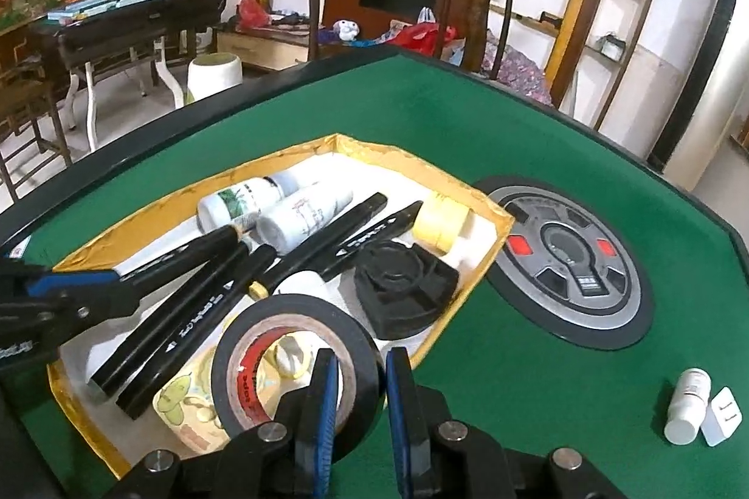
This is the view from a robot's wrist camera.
Input: Sweeping a vertical line from the image's left edge toward its right, would it reach the black tape roll seen at (x=264, y=323) before the yellow tape roll seen at (x=440, y=221)?
Output: Yes
Input: If the yellow tape roll seen at (x=440, y=221)'s image x-coordinate (increasing rightward) were mistakenly reported using the bottle seen at (x=308, y=210)'s, would the value be too small or too large?
Output: Too small
Input: When a scanner sweeps this picture from top to bottom, does it reach the black tape roll seen at (x=264, y=323) later than the bottle seen at (x=308, y=210)?
Output: Yes
